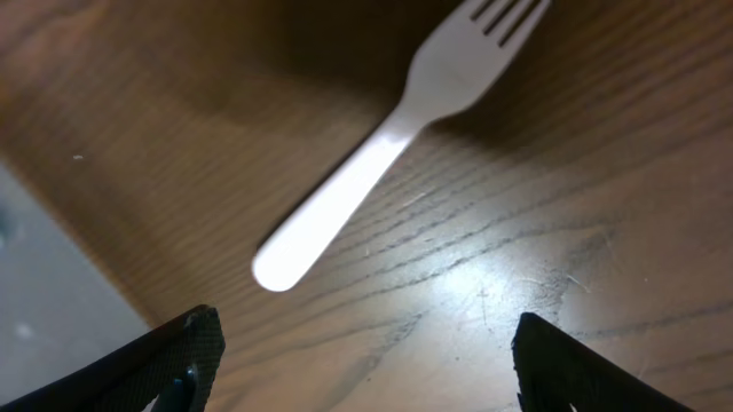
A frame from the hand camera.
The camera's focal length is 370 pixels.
With the point at [118, 381] set to zero depth, the point at [360, 391] sits at 12.6 cm.
With the point at [348, 60] set to zero depth, the point at [63, 104] sits at 2.7 cm.
Given the point at [600, 102] and the point at [231, 177], the farther one from the lens is the point at [231, 177].
